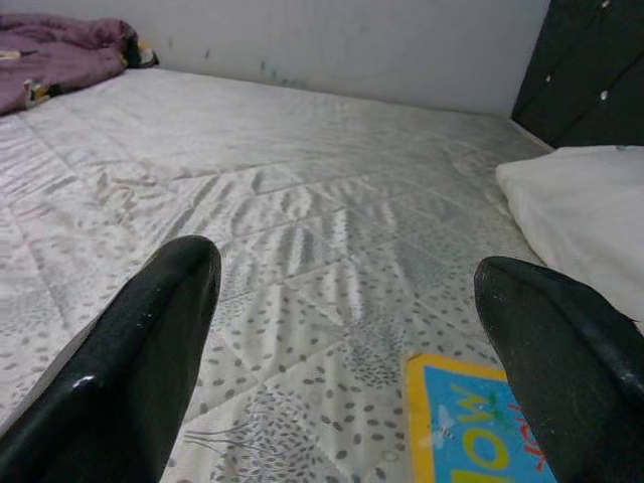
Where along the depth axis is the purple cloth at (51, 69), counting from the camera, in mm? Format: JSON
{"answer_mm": 1019}

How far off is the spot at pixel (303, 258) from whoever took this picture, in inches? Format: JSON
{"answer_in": 19.3}

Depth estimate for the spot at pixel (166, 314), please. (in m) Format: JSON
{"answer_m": 0.068}

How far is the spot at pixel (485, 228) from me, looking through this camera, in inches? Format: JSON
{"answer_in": 25.0}

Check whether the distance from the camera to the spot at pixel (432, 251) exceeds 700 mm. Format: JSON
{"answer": false}

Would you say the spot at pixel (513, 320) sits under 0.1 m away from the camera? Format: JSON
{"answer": true}

